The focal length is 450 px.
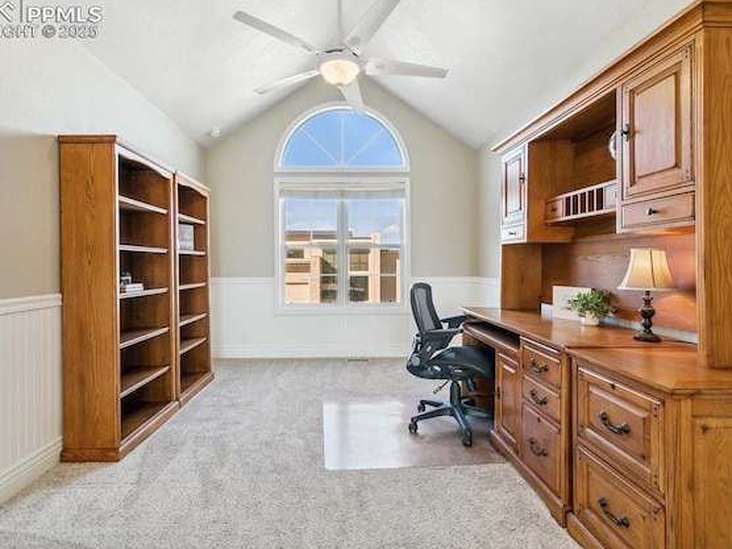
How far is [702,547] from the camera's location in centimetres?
143

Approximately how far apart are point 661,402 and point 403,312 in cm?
424

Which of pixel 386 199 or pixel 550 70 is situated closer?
pixel 550 70

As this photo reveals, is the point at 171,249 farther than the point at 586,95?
Yes

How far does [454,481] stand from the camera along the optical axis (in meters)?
2.48

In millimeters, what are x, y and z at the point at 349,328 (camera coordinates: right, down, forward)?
(-211, 682, 5688)

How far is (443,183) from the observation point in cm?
570

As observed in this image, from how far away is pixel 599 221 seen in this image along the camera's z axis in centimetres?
295

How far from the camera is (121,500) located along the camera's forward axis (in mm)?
2255

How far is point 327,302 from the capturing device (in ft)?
19.0

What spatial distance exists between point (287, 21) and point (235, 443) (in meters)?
3.52

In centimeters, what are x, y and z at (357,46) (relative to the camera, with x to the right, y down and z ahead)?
(-6, -147, 290)

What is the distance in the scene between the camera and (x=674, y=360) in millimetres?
1804

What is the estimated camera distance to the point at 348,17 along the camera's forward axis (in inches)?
168

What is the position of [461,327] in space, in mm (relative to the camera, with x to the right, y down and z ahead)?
(757, 418, 3586)

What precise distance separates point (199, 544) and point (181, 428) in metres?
1.50

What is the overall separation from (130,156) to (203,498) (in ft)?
7.12

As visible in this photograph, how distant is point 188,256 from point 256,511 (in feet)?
10.4

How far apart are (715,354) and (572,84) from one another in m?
2.54

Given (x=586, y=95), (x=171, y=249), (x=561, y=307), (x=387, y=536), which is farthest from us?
(x=171, y=249)

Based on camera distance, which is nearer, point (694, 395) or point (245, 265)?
point (694, 395)

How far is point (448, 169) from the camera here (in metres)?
5.70

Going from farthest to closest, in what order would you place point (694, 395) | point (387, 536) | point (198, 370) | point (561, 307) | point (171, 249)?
1. point (198, 370)
2. point (171, 249)
3. point (561, 307)
4. point (387, 536)
5. point (694, 395)
